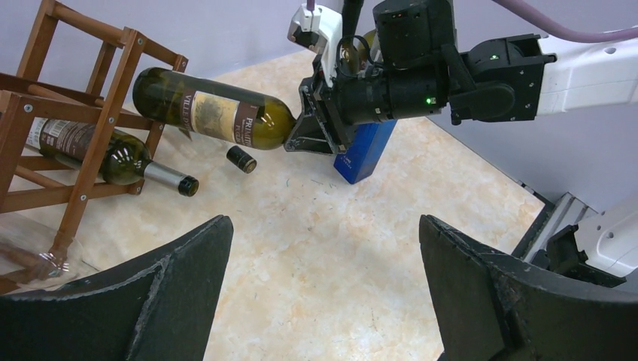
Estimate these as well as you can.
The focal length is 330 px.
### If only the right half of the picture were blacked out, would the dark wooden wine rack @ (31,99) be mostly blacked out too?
No.

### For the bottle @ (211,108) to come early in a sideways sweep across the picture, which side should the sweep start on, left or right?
Left.

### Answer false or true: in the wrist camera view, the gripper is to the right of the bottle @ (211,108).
True.

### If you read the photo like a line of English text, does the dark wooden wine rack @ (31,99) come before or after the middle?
Before.

